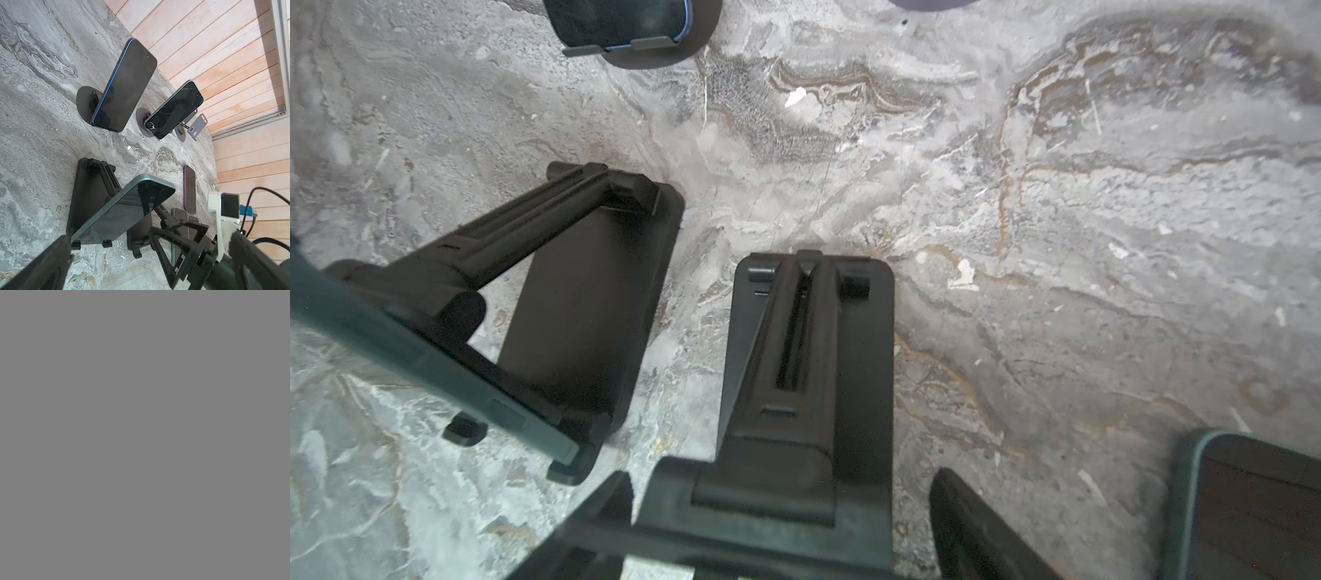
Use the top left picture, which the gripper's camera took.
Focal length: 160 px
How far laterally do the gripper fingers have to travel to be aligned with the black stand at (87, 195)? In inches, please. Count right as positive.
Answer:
-3.9
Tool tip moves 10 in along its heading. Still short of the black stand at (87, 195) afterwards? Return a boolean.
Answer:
False
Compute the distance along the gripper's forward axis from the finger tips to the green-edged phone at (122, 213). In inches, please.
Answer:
3.3
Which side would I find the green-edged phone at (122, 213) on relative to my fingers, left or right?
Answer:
left
